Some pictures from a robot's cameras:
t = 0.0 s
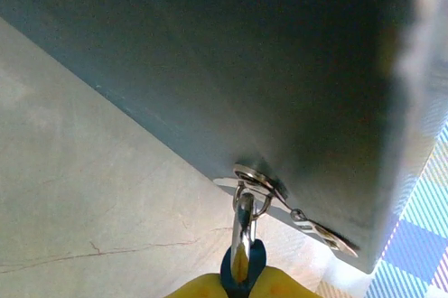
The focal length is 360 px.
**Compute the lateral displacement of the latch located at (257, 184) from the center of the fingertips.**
The left/right displacement of the latch located at (257, 184) relative to the tool tip is 0.5 cm to the right.

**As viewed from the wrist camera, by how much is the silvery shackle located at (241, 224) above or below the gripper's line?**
Seen from the wrist camera, the silvery shackle located at (241, 224) sits off the gripper axis vertically, at 1.7 cm up.

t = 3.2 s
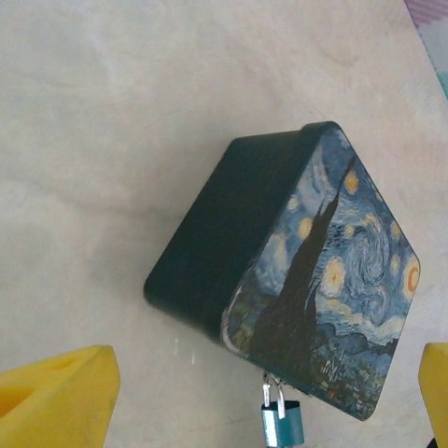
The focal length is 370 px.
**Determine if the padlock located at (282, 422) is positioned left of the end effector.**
No

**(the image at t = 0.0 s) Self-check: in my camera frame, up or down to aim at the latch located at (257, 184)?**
Per the wrist feed, pointing the jaws at the latch located at (257, 184) needs a move up.

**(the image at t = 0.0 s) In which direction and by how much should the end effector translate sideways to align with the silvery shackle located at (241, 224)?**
The lateral offset of the silvery shackle located at (241, 224) from the gripper fingertips is 0.1 cm to the right.

